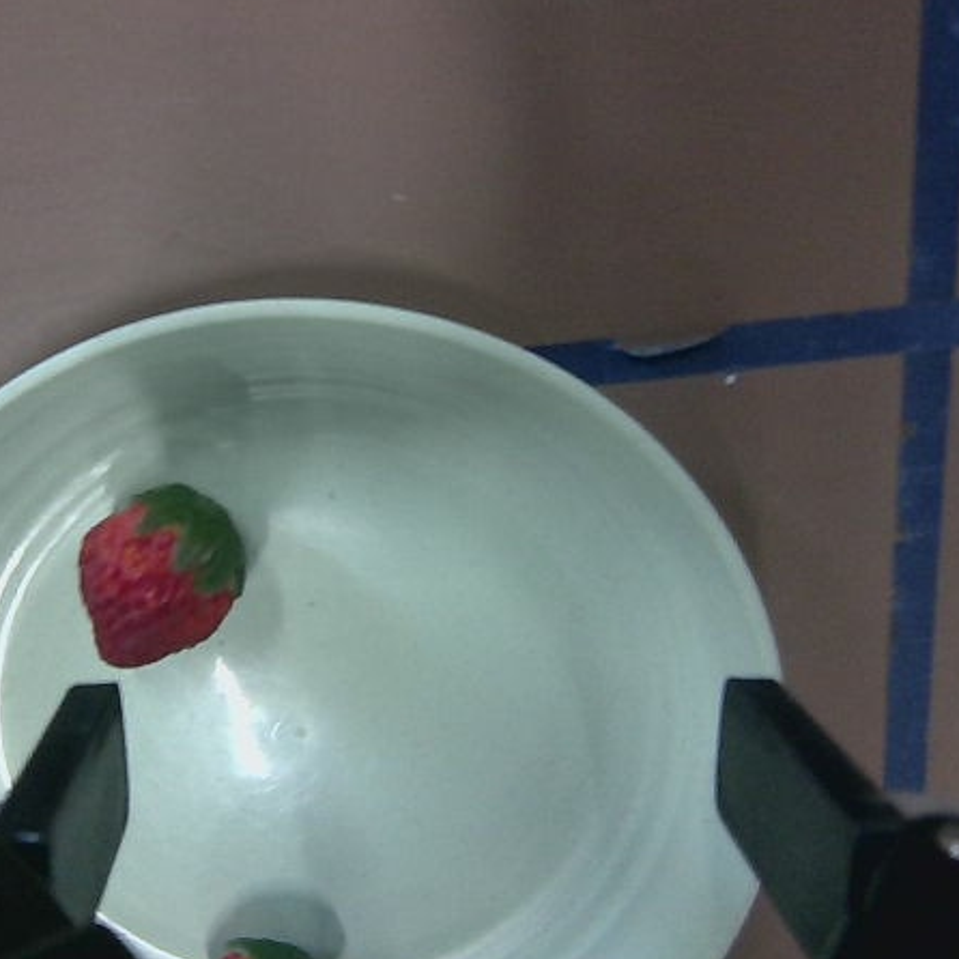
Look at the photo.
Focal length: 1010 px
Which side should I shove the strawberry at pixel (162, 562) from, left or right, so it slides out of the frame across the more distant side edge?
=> Left
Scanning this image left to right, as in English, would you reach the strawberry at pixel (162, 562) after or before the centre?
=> Before
